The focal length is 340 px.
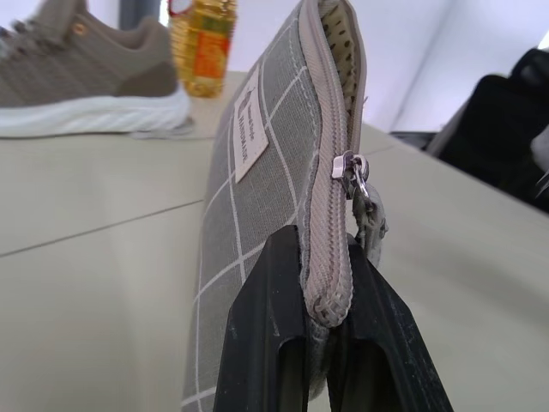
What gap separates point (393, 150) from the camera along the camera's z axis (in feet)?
1.929

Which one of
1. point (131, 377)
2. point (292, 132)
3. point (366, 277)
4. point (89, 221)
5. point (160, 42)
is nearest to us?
point (366, 277)

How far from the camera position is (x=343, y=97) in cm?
10.7

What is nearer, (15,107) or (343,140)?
(343,140)

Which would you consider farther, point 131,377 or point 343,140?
point 131,377

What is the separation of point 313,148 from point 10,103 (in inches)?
12.04

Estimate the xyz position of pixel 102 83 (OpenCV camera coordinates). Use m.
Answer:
(-0.163, -0.118, 0.318)

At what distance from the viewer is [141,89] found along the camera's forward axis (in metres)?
0.346

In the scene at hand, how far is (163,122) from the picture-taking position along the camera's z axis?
37.1 cm

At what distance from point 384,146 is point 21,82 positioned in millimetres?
512

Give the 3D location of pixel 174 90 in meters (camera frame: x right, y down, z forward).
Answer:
(-0.112, -0.132, 0.379)

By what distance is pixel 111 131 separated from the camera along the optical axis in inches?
13.99

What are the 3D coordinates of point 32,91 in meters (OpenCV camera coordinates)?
(-0.210, -0.101, 0.290)

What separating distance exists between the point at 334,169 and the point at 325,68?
0.159 feet

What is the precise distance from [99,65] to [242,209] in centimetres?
26.4

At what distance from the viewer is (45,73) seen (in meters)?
0.290

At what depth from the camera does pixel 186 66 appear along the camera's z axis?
50.2 cm

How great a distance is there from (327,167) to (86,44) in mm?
308

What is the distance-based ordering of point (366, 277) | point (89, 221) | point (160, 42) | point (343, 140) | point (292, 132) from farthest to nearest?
point (160, 42) > point (89, 221) > point (292, 132) > point (343, 140) > point (366, 277)

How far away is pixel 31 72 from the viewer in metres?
0.285

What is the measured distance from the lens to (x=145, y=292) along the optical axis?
203mm

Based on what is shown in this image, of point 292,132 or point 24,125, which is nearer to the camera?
point 292,132

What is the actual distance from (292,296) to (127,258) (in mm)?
187
